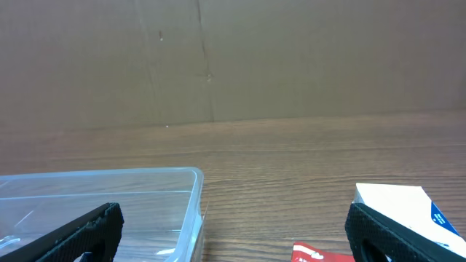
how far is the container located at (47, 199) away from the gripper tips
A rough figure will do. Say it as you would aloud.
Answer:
Thirty-two centimetres.
